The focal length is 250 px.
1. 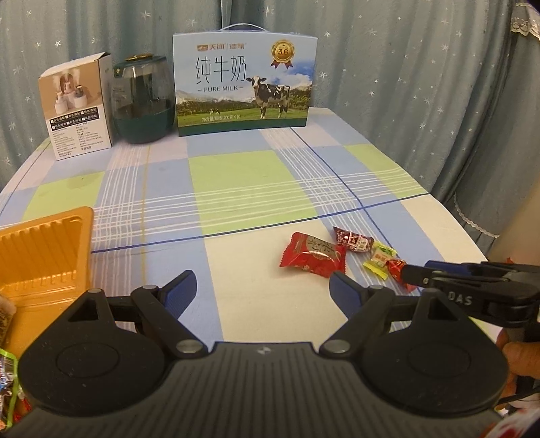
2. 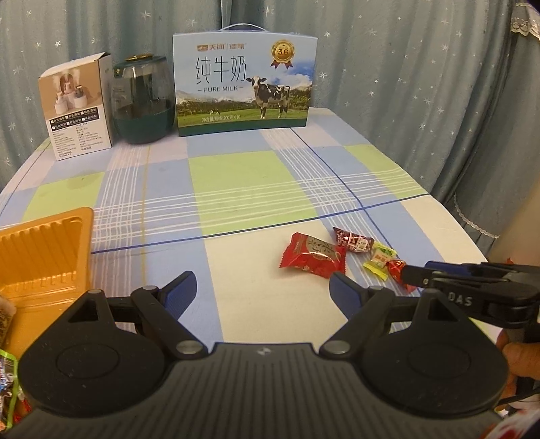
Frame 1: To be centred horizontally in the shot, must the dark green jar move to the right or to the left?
right
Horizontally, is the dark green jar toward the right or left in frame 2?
left
